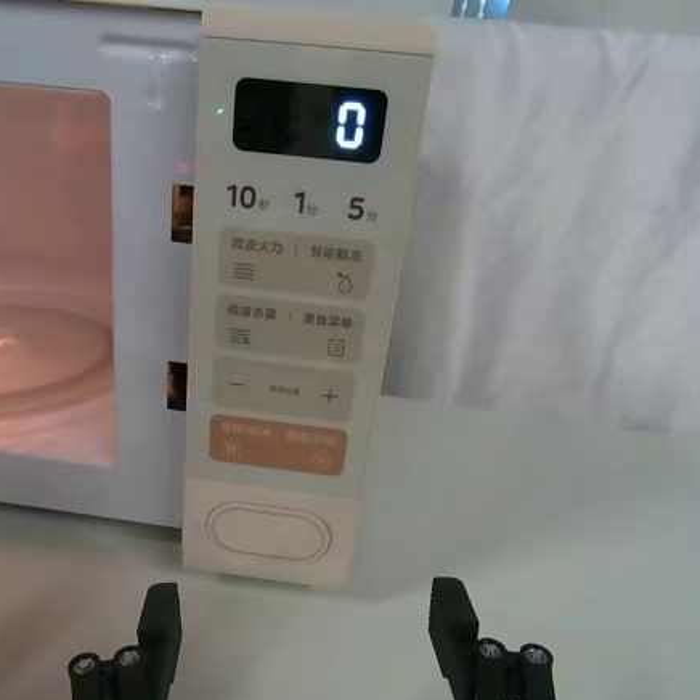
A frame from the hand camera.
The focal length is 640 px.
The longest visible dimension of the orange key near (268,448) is 59 millimeters.
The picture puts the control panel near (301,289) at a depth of 244 millimeters.
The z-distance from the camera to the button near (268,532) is 292 millimeters.
